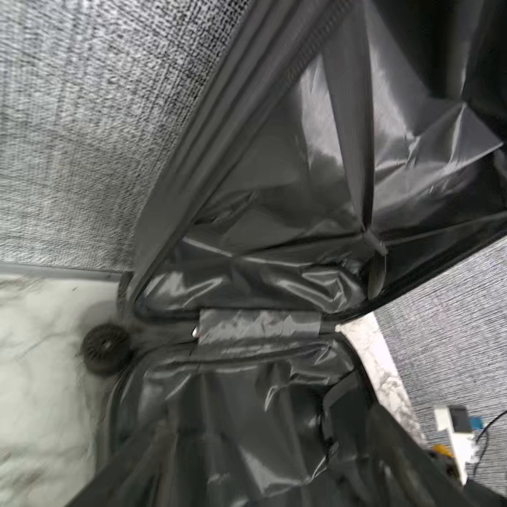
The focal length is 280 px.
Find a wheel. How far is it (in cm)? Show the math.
Position in the image: (106, 342)
Endpoints: (101, 325), (111, 374)
Span in pixels = √((111 - 101)² + (374 - 325)²) = 50 px
Real span ≈ 6.1 cm
Distance from the camera = focal length · real span / span in pixels = 280 · 6.1 / 50 = 34.2 cm
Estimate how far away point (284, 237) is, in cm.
37.1
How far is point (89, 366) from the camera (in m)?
0.347
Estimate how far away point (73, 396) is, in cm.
32.8
